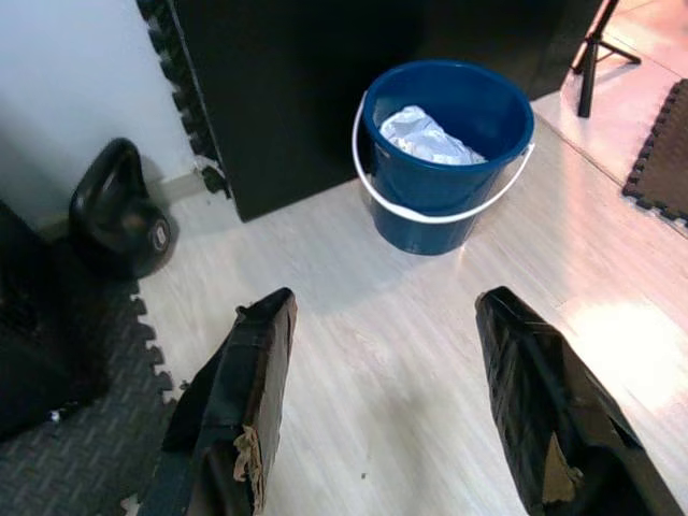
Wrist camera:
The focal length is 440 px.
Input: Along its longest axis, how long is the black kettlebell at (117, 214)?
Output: 22.1 centimeters.
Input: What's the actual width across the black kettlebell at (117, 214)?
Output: 15.4 centimeters.
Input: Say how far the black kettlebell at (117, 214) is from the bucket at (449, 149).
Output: 62.5 centimeters.
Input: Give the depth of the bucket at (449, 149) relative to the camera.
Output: 85.8 centimeters.
